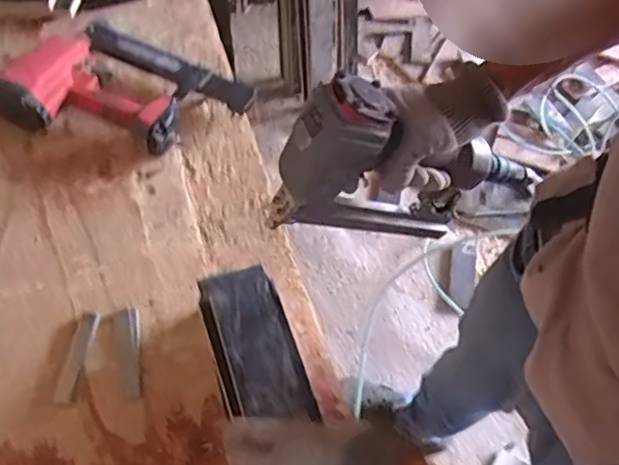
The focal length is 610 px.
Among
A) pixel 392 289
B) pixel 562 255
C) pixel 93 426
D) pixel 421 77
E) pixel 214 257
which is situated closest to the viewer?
pixel 562 255

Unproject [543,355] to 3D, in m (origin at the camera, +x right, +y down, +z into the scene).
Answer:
(0.179, 0.094, 0.471)

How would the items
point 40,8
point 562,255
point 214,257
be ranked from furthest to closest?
1. point 40,8
2. point 214,257
3. point 562,255

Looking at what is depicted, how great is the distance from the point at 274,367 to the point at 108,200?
0.430 meters

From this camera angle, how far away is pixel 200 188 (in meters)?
0.899

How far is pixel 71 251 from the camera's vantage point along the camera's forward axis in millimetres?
828

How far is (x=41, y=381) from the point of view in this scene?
734mm

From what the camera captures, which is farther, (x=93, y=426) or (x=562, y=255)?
(x=93, y=426)

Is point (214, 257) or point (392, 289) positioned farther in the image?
point (392, 289)

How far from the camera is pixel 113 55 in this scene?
98.2cm

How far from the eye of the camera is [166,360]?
2.464 ft

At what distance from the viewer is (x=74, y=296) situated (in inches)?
30.90

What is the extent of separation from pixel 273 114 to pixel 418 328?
79.0 cm

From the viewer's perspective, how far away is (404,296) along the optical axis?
159.0 centimetres

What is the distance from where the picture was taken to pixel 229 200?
0.891 meters

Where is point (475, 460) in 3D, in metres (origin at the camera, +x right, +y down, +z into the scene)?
(0.375, 0.515, 1.392)

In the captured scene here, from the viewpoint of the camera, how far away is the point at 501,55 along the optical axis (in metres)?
0.511

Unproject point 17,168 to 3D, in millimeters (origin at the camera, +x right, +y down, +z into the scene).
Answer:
(-432, -94, 906)

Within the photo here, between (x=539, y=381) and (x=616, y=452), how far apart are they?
71 millimetres

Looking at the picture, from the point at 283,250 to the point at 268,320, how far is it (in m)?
0.251

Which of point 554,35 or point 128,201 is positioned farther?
point 128,201

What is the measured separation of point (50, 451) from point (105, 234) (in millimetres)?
290

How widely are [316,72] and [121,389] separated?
1515 mm
